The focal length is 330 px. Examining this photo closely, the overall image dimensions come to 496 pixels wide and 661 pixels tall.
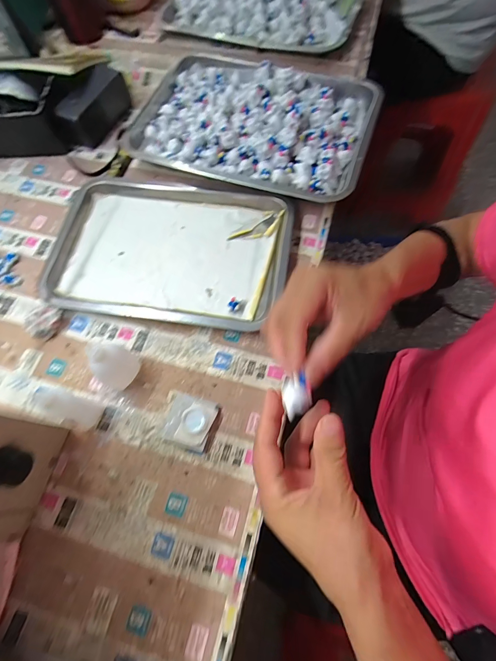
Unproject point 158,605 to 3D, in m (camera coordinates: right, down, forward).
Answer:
(-0.081, 0.248, 0.294)

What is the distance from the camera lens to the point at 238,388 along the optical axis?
0.37 meters

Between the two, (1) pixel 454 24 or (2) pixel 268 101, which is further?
(1) pixel 454 24

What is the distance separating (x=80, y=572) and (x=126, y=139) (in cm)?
53.8

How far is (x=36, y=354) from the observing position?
0.40m

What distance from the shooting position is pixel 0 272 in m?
0.44

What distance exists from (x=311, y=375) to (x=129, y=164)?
44.9 cm

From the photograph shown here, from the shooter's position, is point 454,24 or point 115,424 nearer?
point 115,424

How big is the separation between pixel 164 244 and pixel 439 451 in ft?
1.32

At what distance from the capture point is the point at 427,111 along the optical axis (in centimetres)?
94.8

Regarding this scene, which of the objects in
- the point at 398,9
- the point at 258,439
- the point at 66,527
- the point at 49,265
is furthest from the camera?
the point at 398,9

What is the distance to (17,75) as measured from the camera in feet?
1.64

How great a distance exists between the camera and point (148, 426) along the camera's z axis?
356 mm

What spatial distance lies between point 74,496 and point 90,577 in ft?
0.24

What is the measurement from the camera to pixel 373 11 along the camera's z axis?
0.61 m

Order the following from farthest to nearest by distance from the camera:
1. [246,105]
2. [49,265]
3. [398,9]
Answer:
1. [398,9]
2. [246,105]
3. [49,265]

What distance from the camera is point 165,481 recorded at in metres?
0.33

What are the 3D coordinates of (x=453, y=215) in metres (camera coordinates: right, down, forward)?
(0.983, -0.550, 1.557)

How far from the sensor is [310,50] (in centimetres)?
52.8

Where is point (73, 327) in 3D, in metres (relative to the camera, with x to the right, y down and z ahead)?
(-0.218, -0.004, 0.408)

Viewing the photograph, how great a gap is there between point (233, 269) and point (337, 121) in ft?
0.90

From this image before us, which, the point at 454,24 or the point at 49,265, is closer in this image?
the point at 49,265

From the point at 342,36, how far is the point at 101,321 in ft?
2.04
